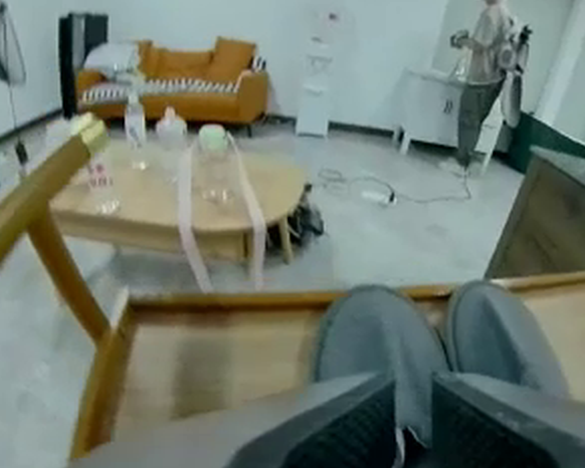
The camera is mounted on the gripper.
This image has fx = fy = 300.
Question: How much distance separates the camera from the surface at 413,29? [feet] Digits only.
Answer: 7.9

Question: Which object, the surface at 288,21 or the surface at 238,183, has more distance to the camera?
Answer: surface at 288,21

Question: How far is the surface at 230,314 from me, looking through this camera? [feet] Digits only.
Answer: 0.9

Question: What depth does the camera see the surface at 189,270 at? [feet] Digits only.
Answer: 4.3

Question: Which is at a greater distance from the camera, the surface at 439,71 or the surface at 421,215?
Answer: surface at 439,71

